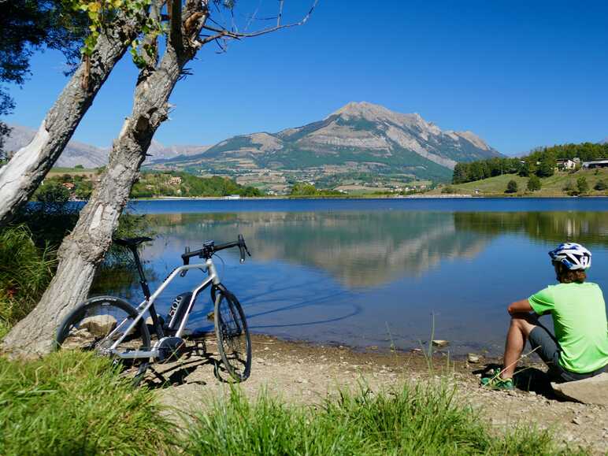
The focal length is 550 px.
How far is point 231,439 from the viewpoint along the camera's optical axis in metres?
3.56

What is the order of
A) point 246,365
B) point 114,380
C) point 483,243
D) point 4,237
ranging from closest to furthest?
point 114,380 < point 246,365 < point 4,237 < point 483,243

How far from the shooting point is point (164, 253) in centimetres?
2275

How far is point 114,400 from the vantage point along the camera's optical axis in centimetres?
400

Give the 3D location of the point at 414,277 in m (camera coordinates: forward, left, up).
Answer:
(16.98, -3.44, -1.54)

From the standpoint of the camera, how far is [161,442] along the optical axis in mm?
3863

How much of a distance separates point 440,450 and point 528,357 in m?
4.63

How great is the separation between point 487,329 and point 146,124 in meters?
7.39

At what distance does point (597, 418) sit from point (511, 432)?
1126mm

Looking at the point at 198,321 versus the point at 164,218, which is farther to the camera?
the point at 164,218

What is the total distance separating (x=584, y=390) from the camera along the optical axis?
549 cm

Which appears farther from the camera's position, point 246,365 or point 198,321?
point 198,321

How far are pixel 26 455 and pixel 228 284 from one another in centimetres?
1261

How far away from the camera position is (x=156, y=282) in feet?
52.2

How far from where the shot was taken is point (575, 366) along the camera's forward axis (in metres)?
5.66

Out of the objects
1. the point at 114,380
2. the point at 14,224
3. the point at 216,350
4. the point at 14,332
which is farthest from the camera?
the point at 14,224

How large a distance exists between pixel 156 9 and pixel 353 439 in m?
5.36

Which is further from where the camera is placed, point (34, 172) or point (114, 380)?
point (34, 172)

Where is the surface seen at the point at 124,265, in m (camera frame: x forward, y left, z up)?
(17.14, 5.61, -1.16)

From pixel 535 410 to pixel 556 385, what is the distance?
0.49 meters

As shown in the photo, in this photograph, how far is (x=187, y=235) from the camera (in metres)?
31.1

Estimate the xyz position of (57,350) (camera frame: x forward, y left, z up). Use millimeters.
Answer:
(5082, 2293, -1141)

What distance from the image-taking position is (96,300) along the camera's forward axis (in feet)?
17.4
